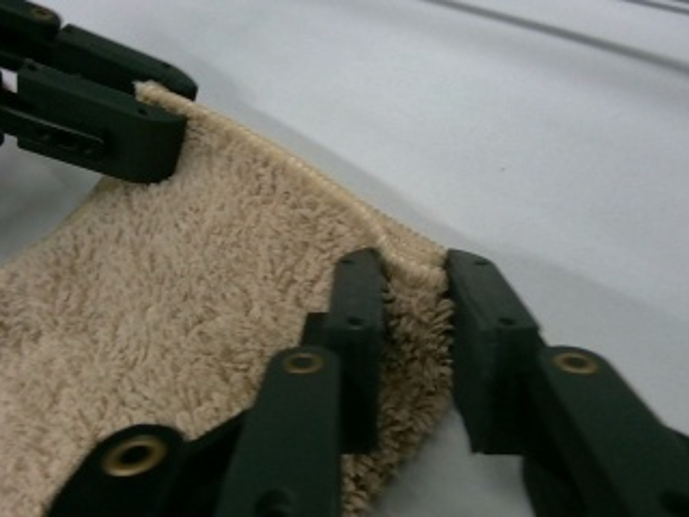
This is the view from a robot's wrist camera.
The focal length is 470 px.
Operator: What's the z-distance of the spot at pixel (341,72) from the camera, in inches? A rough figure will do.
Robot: ~6 in
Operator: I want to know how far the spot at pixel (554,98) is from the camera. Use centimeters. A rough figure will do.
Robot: ~13 cm
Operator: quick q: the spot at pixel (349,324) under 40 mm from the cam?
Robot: no
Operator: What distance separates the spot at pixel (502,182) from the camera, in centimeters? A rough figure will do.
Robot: ~12 cm
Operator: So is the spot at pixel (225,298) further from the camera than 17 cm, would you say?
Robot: no
